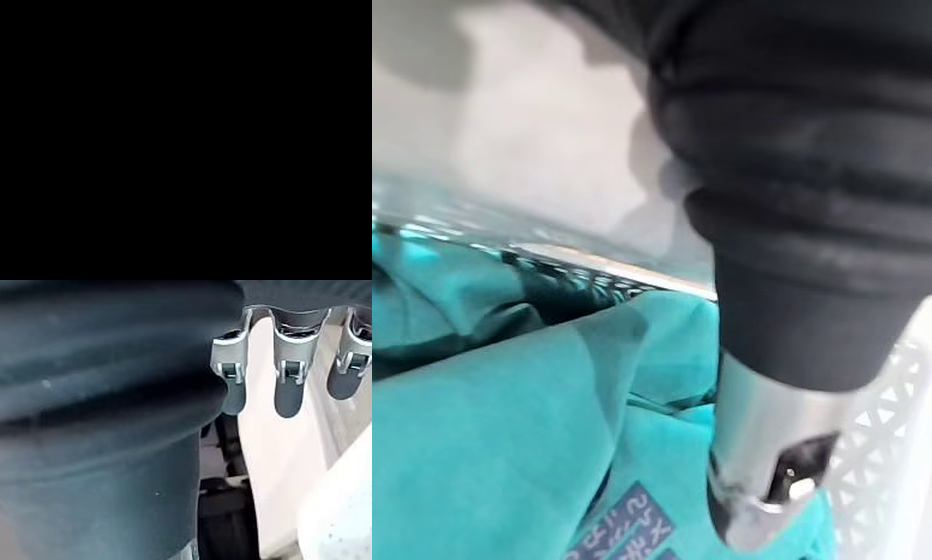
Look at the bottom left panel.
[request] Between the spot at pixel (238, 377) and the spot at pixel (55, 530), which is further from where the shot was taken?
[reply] The spot at pixel (238, 377).
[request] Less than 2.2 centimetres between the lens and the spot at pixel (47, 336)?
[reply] No.
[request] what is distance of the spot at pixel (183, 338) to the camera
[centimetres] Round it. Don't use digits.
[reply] Five centimetres.
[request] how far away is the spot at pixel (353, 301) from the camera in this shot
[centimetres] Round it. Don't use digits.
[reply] Nine centimetres.
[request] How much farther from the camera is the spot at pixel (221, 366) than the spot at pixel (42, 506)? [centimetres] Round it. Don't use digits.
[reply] Nine centimetres.
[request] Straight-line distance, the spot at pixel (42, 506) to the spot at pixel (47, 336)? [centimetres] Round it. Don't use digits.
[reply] Three centimetres.
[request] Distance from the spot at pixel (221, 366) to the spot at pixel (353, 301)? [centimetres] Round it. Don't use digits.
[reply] Seven centimetres.
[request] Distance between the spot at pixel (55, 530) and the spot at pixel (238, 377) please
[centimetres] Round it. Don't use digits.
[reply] Eleven centimetres.
